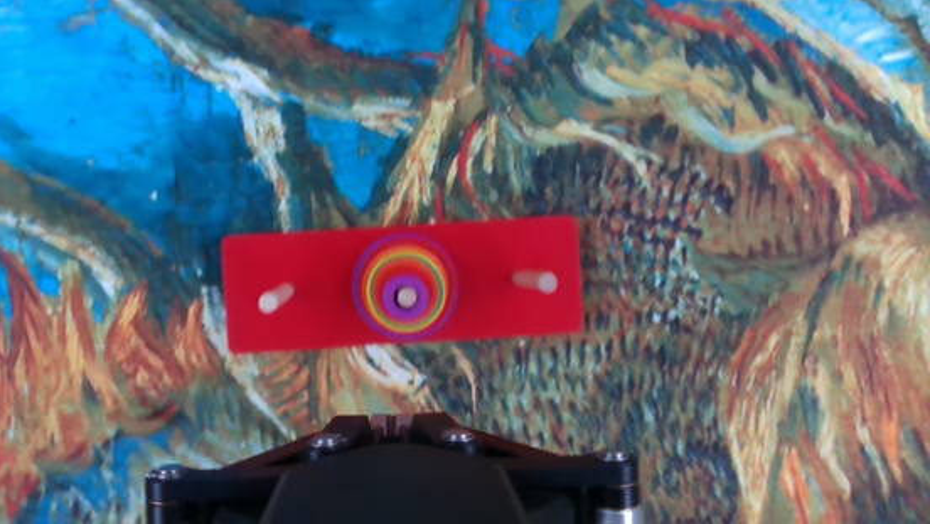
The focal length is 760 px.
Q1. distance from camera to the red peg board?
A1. 380 millimetres.

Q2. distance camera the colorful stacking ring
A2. 323 millimetres.

